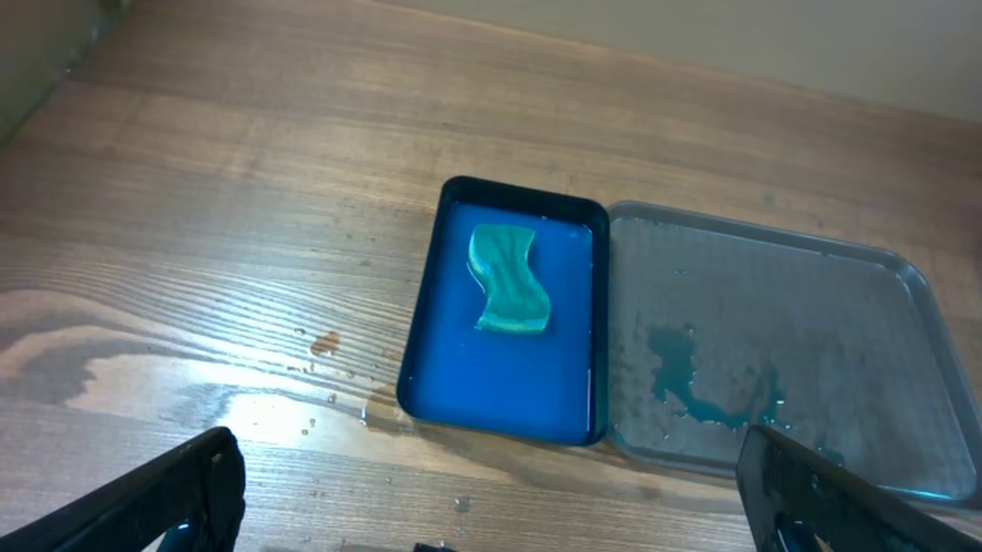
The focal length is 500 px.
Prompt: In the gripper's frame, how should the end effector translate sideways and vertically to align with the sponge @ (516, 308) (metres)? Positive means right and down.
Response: 0.024, 0.168

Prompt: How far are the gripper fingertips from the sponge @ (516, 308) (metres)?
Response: 0.389

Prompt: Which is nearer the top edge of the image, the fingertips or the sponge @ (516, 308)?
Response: the sponge @ (516, 308)

